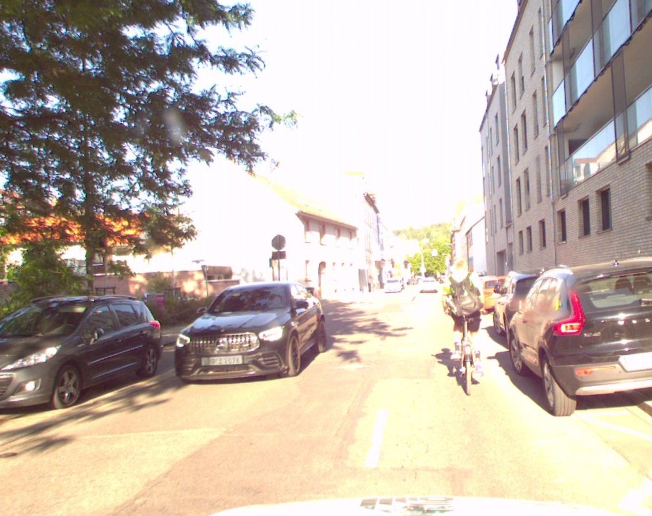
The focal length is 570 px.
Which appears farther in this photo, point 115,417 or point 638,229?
point 638,229

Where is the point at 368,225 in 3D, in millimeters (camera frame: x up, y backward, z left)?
(3846, -69984, -5650)

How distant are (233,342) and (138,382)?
2213 mm

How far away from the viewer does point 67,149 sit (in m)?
9.94

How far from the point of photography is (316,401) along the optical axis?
740 cm

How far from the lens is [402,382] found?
8.29m

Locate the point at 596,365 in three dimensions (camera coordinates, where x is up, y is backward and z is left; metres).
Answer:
(-1.07, -5.43, -2.76)

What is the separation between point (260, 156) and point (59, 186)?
16.0ft

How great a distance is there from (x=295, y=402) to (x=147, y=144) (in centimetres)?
531

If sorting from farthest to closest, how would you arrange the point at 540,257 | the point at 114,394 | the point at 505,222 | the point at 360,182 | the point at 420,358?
the point at 360,182 > the point at 505,222 > the point at 540,257 > the point at 420,358 > the point at 114,394

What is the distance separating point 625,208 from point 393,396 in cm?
1002

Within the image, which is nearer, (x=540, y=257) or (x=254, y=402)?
(x=254, y=402)

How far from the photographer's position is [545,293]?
6.73m

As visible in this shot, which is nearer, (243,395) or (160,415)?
(160,415)

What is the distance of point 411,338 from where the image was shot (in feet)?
46.3

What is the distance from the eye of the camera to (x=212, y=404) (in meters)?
7.72

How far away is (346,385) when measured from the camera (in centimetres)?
845

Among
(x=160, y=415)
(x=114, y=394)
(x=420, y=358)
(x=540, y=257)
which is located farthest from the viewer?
(x=540, y=257)

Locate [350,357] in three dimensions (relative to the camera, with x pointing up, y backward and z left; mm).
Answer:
(-1937, -11231, -553)

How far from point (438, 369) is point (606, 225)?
9.97m

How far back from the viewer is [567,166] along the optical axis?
20.0 meters

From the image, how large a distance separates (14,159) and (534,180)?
20.9 metres

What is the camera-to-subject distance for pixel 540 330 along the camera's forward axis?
6.38 m
